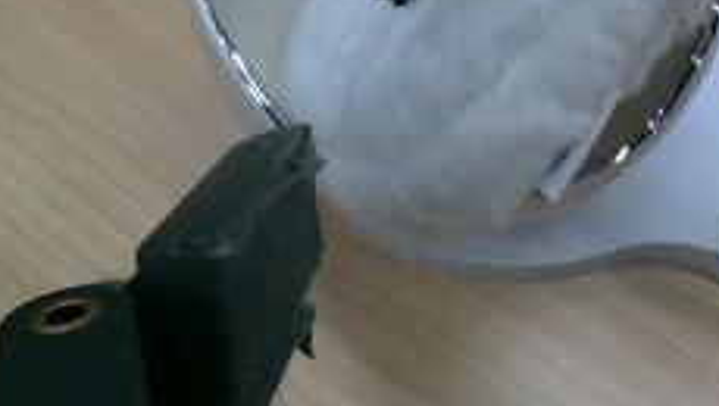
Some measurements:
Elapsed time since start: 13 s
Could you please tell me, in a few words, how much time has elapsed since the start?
13 seconds
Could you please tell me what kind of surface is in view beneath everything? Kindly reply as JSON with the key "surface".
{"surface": "light wood-grain surface"}
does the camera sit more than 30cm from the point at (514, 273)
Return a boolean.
False
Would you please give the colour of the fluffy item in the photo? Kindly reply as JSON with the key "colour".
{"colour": "white"}
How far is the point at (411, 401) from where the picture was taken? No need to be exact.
It's roughly 20cm from the lens.
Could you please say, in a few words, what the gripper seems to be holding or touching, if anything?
Apparently the rim of a round container
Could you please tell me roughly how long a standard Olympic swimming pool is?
A standard Olympic swimming pool is 50 metres long.
